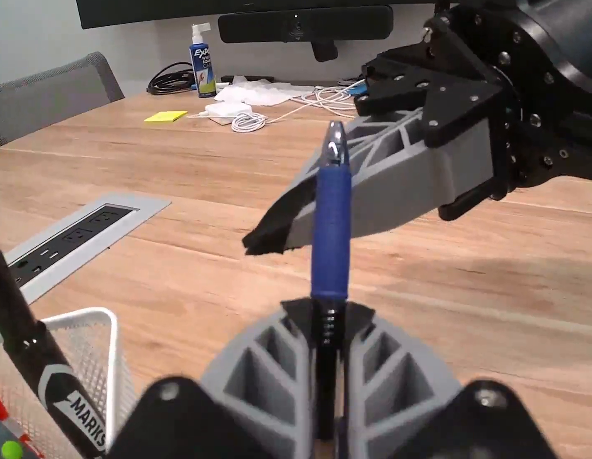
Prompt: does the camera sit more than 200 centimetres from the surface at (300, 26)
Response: nope

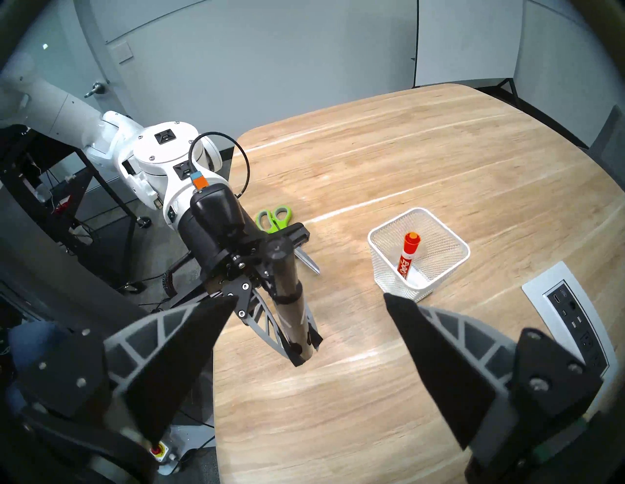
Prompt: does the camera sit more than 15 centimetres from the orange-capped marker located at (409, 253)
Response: yep

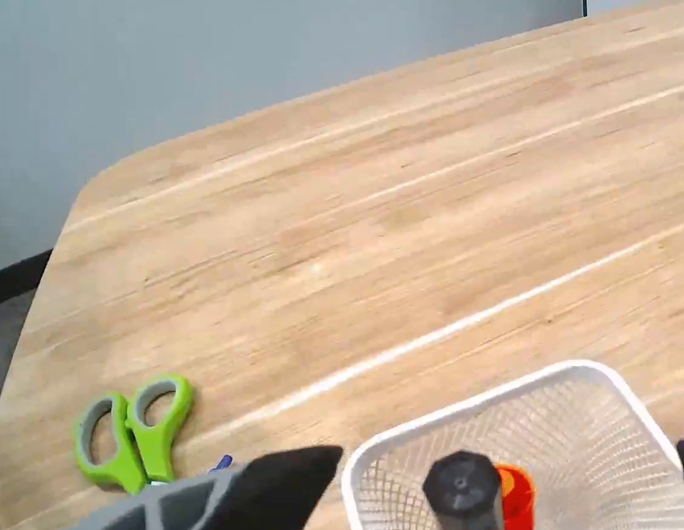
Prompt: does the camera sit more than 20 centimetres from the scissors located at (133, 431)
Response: yep

